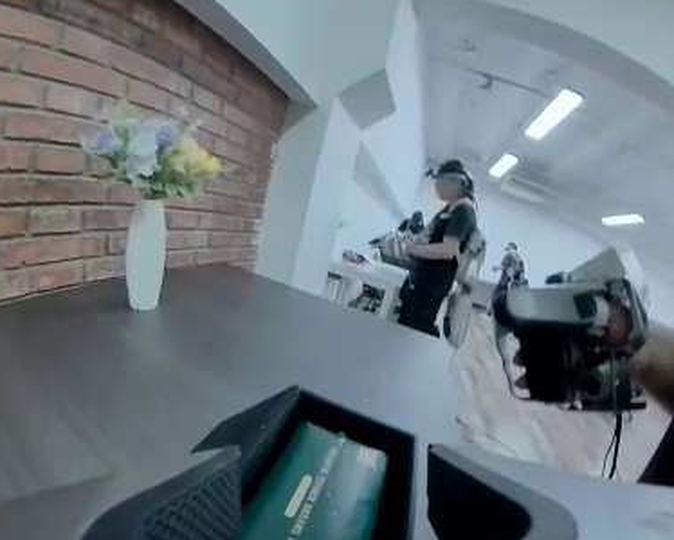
The distance from the camera to the point at (x=507, y=99) is 288.4 centimetres.
As the crow flies, the point at (x=507, y=99) to the point at (x=280, y=78) is 339.2 centimetres.
The depth of the point at (x=85, y=429) is 19.0 centimetres.
The depth at the point at (x=273, y=260) is 116.0 centimetres.
